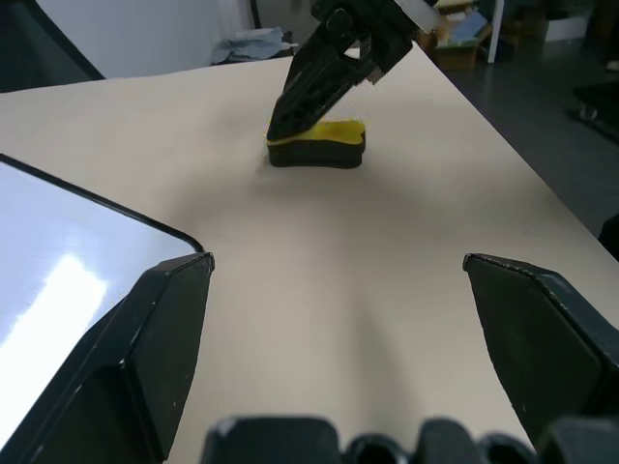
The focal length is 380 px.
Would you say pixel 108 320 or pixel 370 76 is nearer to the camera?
pixel 108 320

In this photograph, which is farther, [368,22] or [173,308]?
[368,22]

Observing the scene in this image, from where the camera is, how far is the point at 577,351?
0.203 feet

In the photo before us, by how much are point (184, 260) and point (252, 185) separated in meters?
0.219

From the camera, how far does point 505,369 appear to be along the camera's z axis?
8.3cm

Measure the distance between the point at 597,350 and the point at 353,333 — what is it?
0.131m

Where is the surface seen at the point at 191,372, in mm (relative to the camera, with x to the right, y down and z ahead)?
(-26, 31, 84)

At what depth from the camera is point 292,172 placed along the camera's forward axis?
311 millimetres

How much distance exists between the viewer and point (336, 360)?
0.174 meters

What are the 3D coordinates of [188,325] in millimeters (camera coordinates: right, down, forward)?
(-26, 20, 82)

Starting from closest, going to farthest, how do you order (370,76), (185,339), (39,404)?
(39,404) < (185,339) < (370,76)

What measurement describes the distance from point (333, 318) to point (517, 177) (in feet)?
0.583

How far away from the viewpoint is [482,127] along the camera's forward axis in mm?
332

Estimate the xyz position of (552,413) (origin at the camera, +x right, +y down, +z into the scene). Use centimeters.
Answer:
(4.3, 3.2, 6.7)

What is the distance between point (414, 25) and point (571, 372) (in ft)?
0.677

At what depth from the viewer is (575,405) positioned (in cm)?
6.2

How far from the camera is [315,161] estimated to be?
302 millimetres

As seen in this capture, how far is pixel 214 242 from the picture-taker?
0.245m

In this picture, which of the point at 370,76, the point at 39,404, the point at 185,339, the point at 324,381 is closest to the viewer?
the point at 39,404

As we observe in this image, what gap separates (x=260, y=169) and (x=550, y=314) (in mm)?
276

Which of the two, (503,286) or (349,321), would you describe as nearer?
(503,286)

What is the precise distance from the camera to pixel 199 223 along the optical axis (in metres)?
0.265
